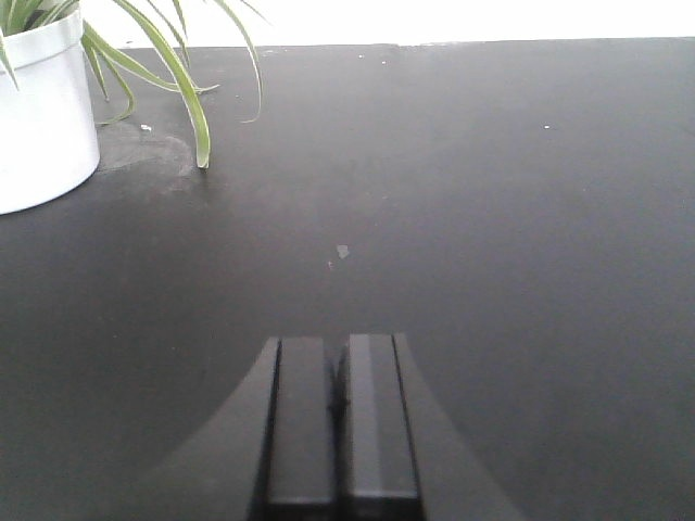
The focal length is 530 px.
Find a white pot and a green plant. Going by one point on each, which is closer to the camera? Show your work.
White pot: at (49, 151), depth ≈ 40.8 cm
Green plant: at (100, 51), depth ≈ 55.8 cm
Depths: 40.8 < 55.8
Closer: white pot
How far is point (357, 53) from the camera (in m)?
0.717
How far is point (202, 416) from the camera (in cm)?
25.9
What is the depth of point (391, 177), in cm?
44.1
